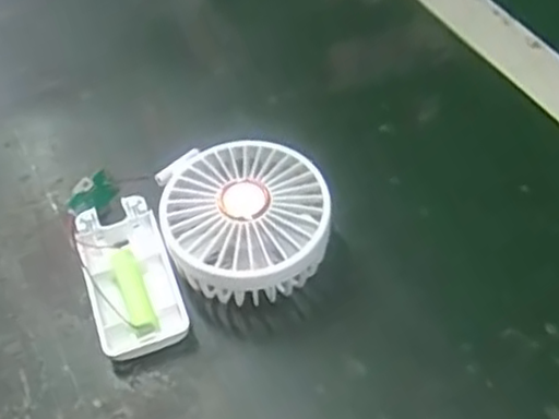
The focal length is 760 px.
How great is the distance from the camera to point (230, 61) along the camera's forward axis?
0.52 m

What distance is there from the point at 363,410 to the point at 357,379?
17 mm

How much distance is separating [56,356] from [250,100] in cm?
20.3

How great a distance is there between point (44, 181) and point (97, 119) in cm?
5.7

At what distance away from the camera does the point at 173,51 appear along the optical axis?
526mm

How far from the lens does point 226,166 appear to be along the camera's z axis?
420 millimetres

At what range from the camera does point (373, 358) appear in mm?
381

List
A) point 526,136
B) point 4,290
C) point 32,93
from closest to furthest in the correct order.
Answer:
point 4,290 < point 526,136 < point 32,93

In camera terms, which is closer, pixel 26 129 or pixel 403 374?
pixel 403 374

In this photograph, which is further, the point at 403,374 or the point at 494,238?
the point at 494,238

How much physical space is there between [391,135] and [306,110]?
0.190 ft

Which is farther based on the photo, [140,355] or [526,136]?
[526,136]

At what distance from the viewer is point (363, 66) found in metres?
0.51

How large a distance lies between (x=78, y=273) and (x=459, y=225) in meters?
0.21

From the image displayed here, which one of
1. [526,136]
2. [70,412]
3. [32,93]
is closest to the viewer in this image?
[70,412]

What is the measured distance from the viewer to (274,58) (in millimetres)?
515

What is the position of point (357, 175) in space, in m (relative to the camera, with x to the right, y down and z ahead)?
(0.046, -0.020, 0.449)

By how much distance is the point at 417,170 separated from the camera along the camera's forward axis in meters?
0.45

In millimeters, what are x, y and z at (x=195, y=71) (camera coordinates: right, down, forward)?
(-57, -94, 513)

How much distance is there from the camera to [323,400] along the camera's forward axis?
36.7 centimetres

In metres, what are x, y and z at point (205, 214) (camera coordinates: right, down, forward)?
(-0.038, 0.003, 0.384)

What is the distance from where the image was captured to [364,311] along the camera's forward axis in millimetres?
399

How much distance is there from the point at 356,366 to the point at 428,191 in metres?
0.12
